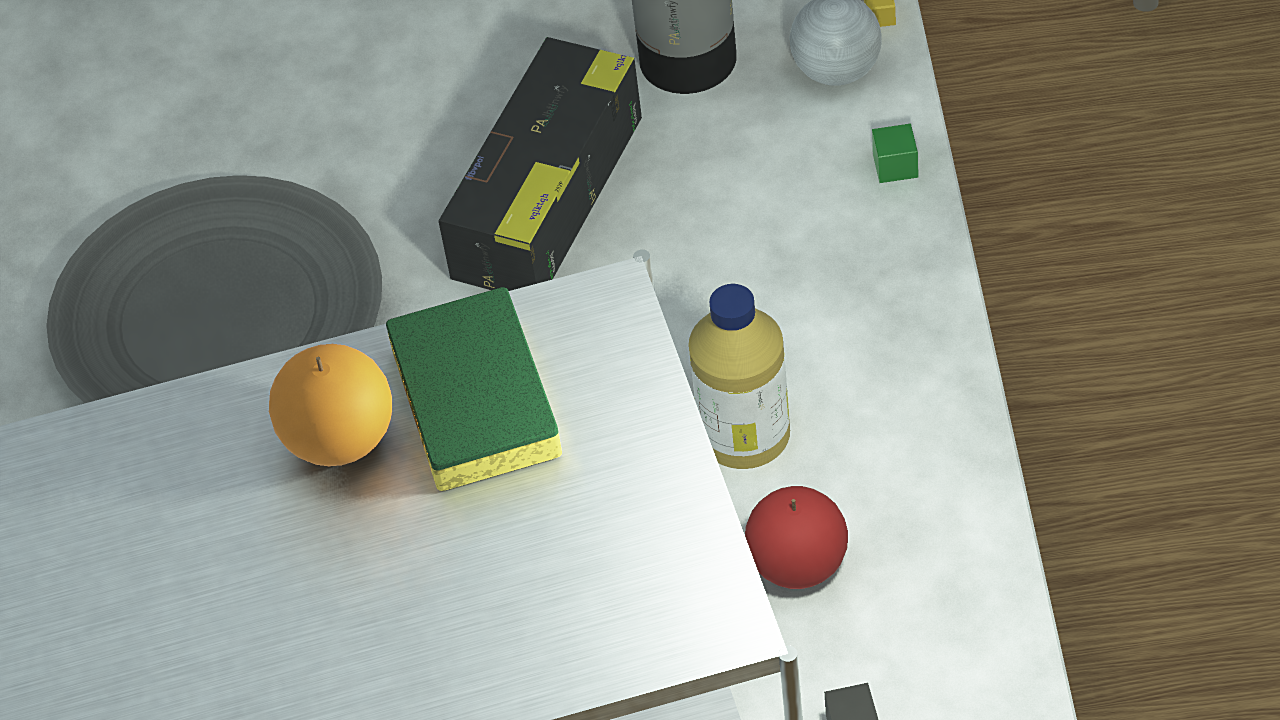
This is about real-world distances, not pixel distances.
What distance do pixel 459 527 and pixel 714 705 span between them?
0.331 meters

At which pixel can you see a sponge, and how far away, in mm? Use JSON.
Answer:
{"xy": [473, 389], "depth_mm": 1745}

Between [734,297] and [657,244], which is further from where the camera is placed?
[657,244]

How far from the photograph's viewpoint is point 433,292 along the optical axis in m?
2.245

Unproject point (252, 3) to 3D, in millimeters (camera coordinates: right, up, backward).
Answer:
(-312, 287, -2454)

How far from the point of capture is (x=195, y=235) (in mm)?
2292

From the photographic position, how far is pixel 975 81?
333.9 cm

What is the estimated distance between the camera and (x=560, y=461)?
174.0 centimetres

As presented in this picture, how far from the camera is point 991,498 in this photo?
2.085 metres

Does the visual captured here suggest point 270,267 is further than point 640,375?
Yes

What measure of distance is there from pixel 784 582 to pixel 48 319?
59.8cm

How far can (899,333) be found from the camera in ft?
7.161

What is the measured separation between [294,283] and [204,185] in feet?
0.385

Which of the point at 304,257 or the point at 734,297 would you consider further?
the point at 304,257

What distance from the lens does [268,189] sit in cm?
230.1

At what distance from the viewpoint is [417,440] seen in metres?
1.759

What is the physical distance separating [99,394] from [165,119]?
28.5cm

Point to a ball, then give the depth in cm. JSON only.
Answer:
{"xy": [835, 40], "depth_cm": 228.8}

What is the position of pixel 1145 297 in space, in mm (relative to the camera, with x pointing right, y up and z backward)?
(519, 64, -3128)
